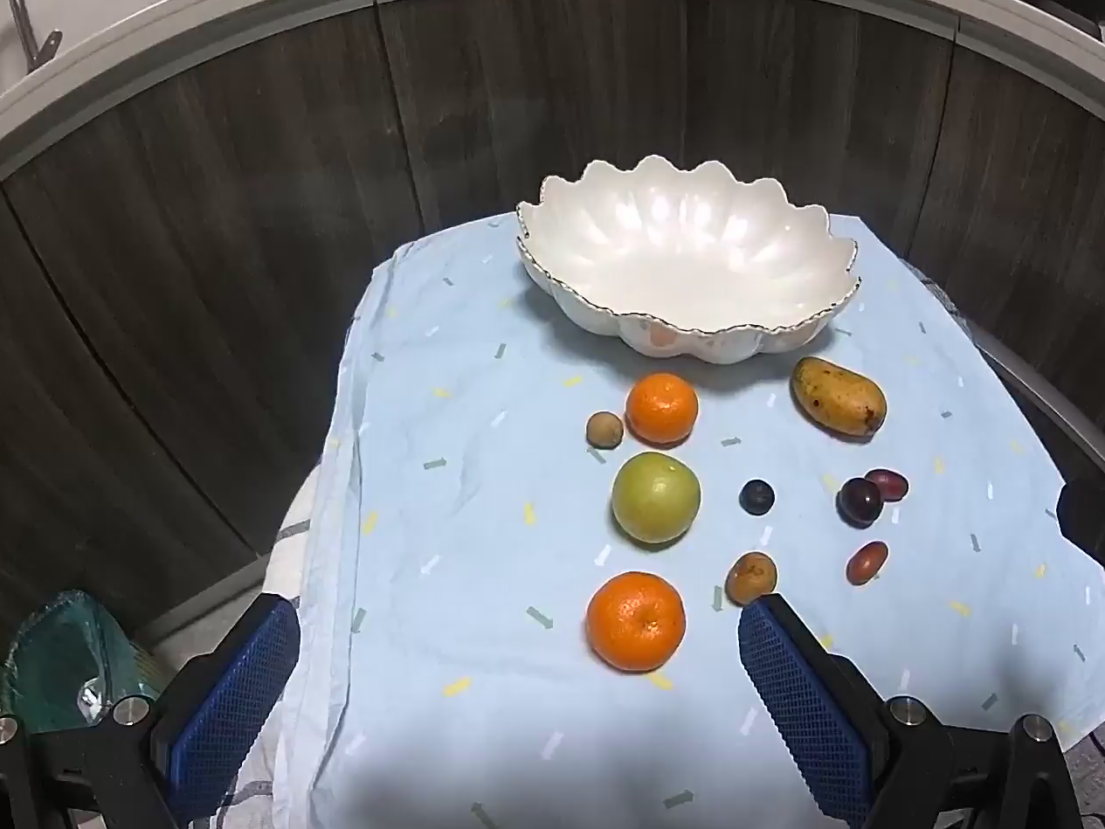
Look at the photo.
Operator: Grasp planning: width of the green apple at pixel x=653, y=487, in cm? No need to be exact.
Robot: Just about 5 cm.
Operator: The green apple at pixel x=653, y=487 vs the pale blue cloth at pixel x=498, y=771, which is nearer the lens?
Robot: It's the pale blue cloth.
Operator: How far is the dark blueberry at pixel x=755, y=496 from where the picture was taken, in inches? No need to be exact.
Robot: 11 in.
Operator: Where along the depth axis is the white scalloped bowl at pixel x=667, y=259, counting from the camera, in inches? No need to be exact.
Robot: It's roughly 18 in from the lens.
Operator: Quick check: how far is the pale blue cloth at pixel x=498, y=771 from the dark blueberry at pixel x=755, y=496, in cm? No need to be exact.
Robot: Around 20 cm.
